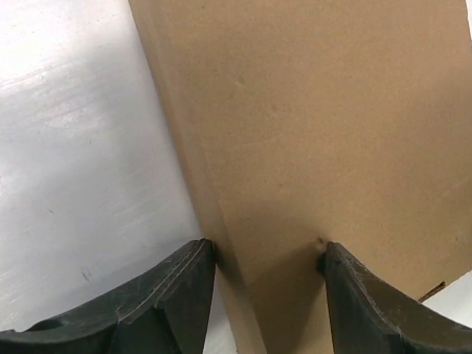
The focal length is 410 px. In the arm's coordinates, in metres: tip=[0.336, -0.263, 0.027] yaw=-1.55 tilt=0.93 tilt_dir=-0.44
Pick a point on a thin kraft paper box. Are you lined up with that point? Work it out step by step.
Thin kraft paper box: at (312, 70)
Spot straight below the gripper: (264, 244)
Offset right in the picture ≈ 0.014 m
Offset up in the picture ≈ 0.062 m
Picture right, in the arm's axes = (cos(yaw), sin(yaw)) = (cos(-1.55), sin(-1.55)) = (0.021, -1.000)
Picture up, in the arm's axes = (-sin(yaw), cos(yaw)) = (1.000, 0.021)
Move = offset right * picture right + offset up * picture up = 0.014 * (0.021, -1.000) + 0.062 * (1.000, 0.021) = (0.062, -0.013) m
Target = tip + move = (0.336, -0.263) + (0.062, -0.013) = (0.398, -0.276) m
Length of the move = sqrt(0.062^2 + (-0.013)^2) = 0.063 m
Lined up (within 0.02 m)? 0.063 >= 0.02, so no
